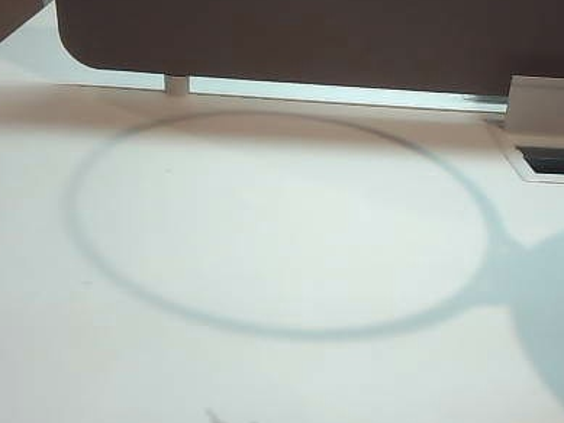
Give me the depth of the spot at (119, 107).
62.3 cm.
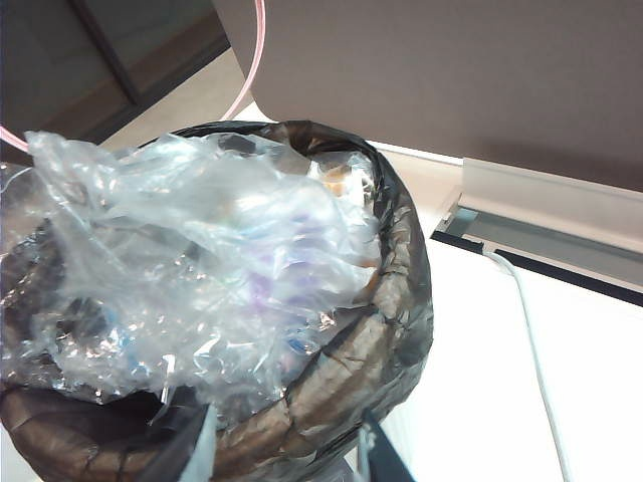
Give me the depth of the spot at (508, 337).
45.5 cm.
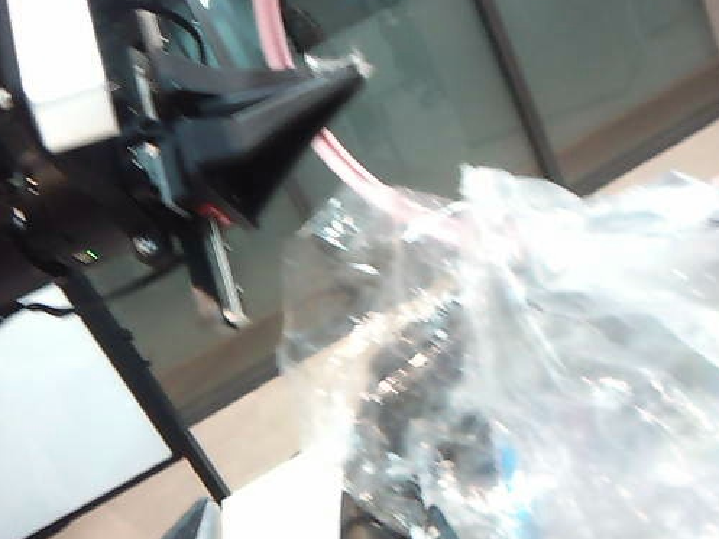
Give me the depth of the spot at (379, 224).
18.3 cm.
